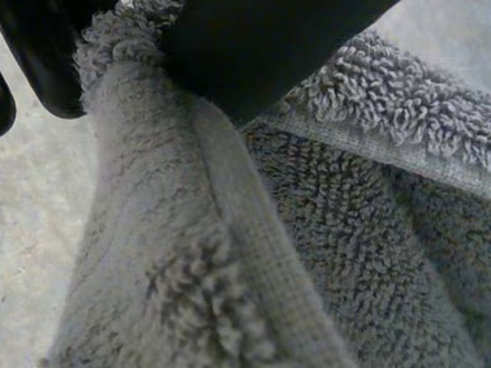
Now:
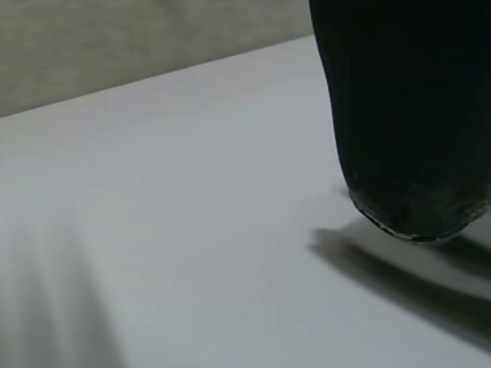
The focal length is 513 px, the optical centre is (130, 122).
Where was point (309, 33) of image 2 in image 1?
hidden
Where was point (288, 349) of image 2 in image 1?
out of view
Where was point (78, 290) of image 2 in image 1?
out of view
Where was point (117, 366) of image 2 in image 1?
out of view
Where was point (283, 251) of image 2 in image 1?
out of view
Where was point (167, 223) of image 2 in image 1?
out of view
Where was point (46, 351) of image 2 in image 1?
out of view
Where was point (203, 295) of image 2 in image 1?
out of view
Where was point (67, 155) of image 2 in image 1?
out of view
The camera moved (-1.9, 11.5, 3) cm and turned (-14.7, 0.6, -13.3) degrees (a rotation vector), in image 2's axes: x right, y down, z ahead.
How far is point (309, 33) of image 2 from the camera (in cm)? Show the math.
Match in image 1: hidden, so can't triangulate
Estimated depth ≈ 77.2 cm
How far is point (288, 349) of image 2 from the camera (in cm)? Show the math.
Match in image 1: out of view, so can't triangulate
Estimated depth ≈ 21.8 cm
